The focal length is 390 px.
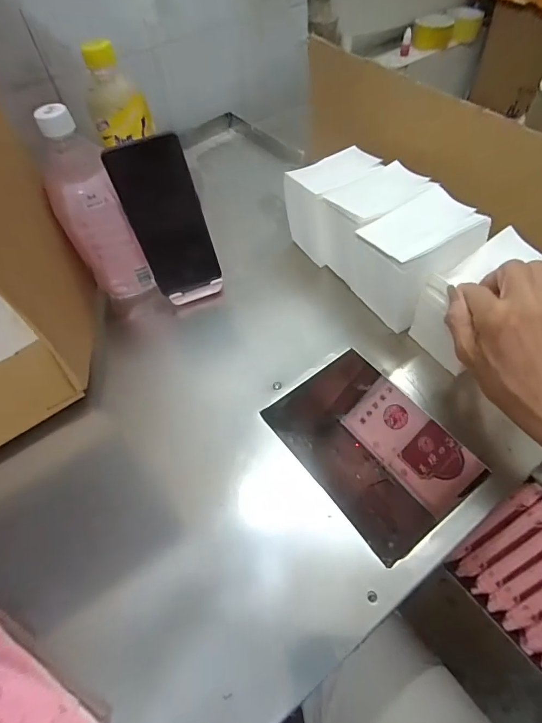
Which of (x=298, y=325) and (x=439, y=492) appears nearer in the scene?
(x=439, y=492)

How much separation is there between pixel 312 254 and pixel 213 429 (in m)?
0.282

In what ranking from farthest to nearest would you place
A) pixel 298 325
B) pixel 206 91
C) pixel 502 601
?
pixel 206 91 → pixel 298 325 → pixel 502 601

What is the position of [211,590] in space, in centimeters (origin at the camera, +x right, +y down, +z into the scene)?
(-8.1, 31.0, 52.7)

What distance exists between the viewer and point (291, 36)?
2.251ft

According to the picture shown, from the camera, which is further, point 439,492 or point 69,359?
point 439,492

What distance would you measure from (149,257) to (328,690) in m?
0.506

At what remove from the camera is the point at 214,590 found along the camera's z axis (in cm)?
52.8

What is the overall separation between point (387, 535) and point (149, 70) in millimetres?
711

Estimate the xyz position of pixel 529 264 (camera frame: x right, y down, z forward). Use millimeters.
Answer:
(203, -76, 303)

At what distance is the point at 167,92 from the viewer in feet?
2.063

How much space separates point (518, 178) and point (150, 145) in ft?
1.159

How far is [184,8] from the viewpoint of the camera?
1.880ft

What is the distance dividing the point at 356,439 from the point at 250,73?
66.0 cm

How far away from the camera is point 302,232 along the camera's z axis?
0.481 metres

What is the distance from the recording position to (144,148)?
1.221 feet

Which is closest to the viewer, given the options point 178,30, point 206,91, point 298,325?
point 298,325

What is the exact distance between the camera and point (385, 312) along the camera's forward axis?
16.49 inches

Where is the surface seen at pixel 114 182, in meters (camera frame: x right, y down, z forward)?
(-0.153, -0.175, 0.379)

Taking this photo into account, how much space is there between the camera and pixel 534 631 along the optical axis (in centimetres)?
34.0

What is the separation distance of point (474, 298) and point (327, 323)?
21.7cm

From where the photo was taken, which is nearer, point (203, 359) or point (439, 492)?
point (439, 492)

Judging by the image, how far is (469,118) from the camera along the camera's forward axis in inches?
14.68
